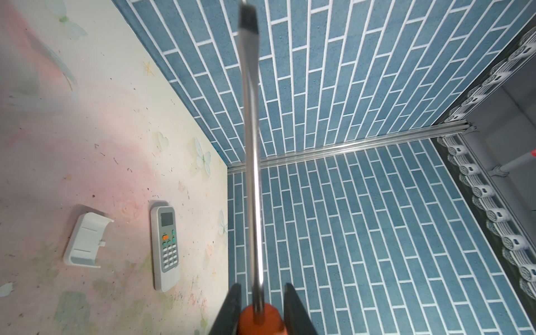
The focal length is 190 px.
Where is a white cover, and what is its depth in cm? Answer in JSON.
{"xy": [86, 243], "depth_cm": 21.6}
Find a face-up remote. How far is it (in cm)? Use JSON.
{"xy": [165, 246], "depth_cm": 33.4}
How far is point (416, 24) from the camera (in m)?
0.409
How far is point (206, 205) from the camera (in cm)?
55.6
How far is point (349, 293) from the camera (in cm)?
60.6
